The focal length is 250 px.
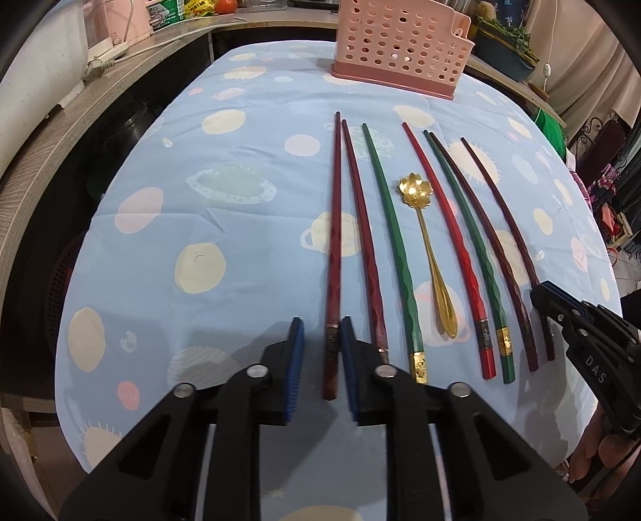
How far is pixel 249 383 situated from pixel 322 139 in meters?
0.191

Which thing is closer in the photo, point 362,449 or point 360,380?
point 360,380

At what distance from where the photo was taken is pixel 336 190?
168 millimetres

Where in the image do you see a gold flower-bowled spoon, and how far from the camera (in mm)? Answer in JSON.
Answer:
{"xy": [431, 256], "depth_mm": 153}

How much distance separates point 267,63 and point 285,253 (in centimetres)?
32.8

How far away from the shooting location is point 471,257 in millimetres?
155

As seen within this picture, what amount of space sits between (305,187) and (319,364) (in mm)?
116

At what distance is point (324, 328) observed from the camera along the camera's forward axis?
0.420 ft

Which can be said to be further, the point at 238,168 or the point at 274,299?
the point at 238,168

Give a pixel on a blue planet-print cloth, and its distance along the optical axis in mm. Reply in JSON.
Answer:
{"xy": [200, 168], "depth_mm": 171}

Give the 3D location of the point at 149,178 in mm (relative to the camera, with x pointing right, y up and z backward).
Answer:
(-147, 70, -165)

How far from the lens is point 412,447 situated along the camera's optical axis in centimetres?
4.4

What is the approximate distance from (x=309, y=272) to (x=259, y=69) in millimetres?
316

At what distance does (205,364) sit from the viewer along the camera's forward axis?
11.4 cm

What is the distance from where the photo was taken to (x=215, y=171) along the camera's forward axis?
17.1 centimetres

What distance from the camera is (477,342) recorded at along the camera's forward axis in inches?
5.06

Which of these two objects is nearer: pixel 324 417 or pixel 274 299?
pixel 324 417

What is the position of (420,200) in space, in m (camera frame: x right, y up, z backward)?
(0.073, 0.044, -0.168)

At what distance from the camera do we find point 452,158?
0.647 feet
